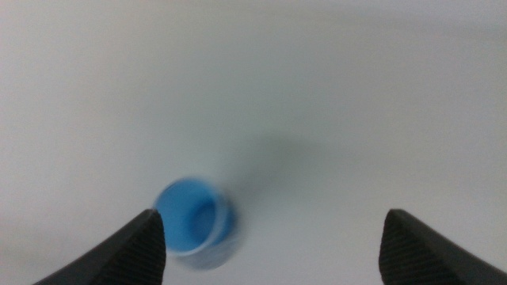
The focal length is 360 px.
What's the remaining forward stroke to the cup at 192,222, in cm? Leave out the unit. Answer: 23.1
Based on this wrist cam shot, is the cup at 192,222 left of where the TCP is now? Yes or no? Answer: Yes.
